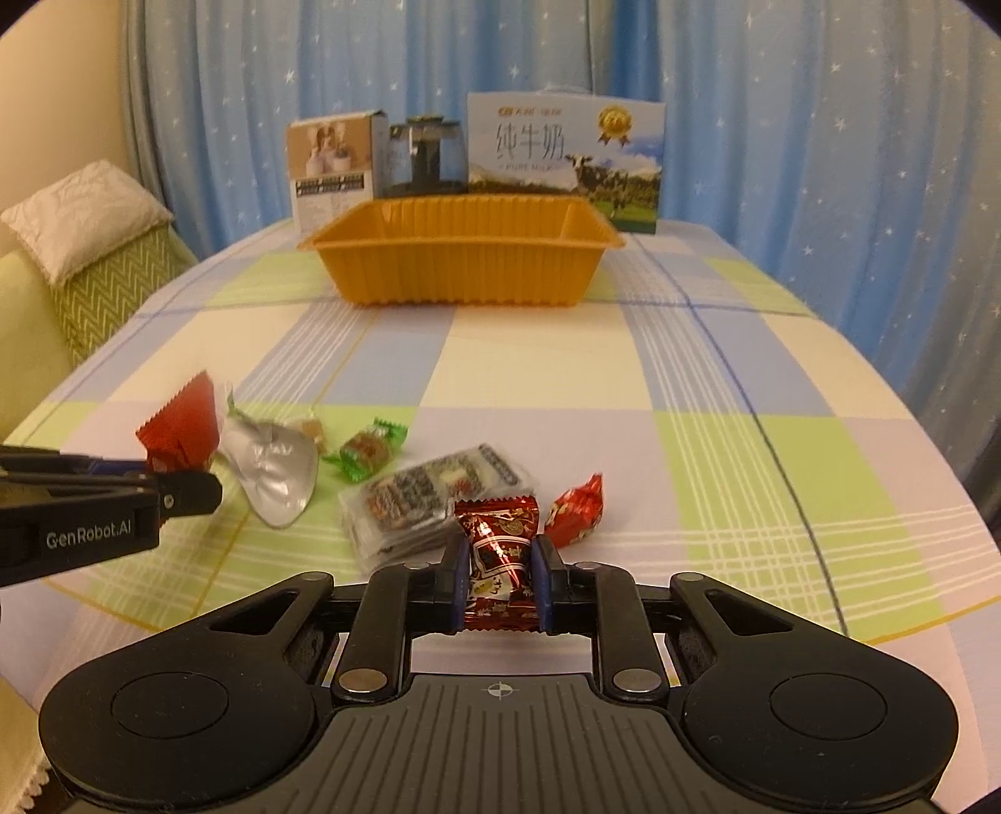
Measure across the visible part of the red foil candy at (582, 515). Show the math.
True size ≈ 2.1 cm
Endpoints: (564, 493), (593, 529)
Size in the image = √((593 - 564)² + (529 - 493)²) = 46 px
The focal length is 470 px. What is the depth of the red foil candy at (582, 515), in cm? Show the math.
Distance = focal length · true size / size in the image = 470 · 2.1 / 46 = 21.5 cm
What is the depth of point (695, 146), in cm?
67.0
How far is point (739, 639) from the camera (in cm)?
6.2
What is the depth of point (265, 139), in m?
0.96
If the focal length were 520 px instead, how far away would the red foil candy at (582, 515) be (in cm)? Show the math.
Distance = focal length · true size / size in the image = 520 · 2.1 / 46 = 23.7 cm
